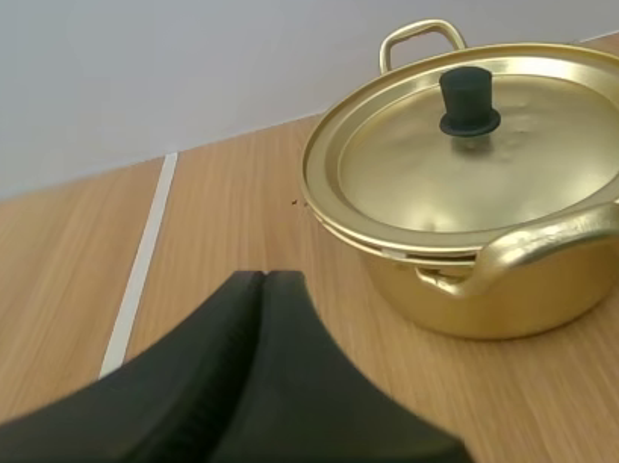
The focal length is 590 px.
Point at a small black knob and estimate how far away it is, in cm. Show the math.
Position in the image: (469, 103)
Edge pixels: (469, 65), (469, 136)
Apparent size = 136 - 65 = 71 px
Actual size: about 3.2 cm
Distance from the camera = focal length * actual size / apparent size = 590 * 3.2 / 71 = 26.6 cm
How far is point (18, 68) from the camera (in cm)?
45.4
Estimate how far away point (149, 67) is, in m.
0.46
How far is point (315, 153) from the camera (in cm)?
30.0
